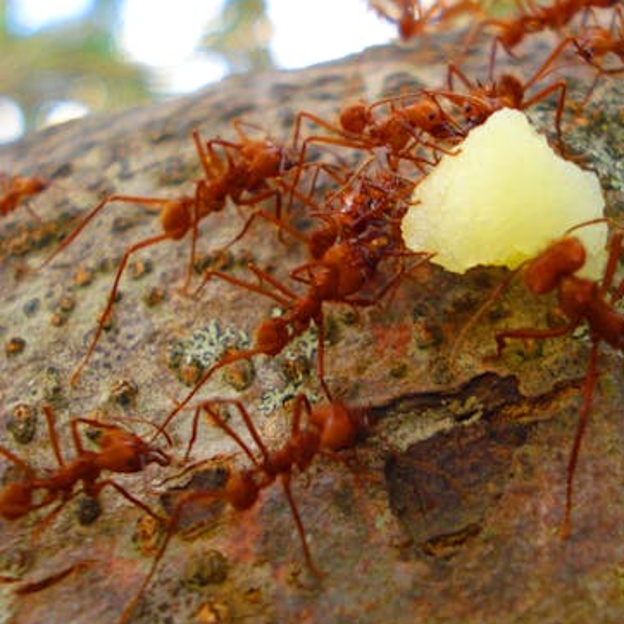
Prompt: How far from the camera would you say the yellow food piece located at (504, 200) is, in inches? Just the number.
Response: 2.2

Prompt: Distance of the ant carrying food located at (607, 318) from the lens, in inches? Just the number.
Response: 2.0

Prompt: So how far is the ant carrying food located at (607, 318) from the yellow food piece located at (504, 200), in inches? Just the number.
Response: 0.3

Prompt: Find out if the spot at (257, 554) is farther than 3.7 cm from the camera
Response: yes

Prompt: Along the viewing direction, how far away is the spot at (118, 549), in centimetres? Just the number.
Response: 5.2

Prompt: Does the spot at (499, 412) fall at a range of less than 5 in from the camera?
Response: yes

